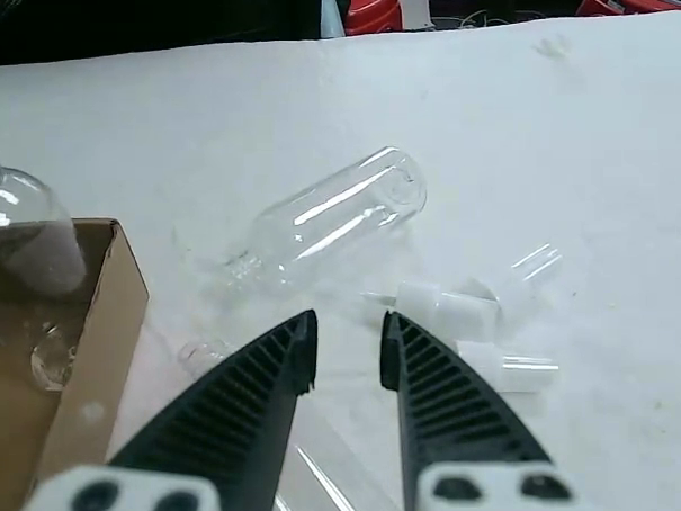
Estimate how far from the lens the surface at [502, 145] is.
I'd say 0.401 metres.

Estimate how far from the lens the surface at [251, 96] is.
I'd say 0.441 metres.

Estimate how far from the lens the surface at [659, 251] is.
I'd say 0.329 metres.

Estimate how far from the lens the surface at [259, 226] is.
I'd say 0.338 metres.

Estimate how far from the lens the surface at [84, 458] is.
I'd say 0.206 metres.

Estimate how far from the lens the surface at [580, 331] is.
I'd say 0.290 metres.

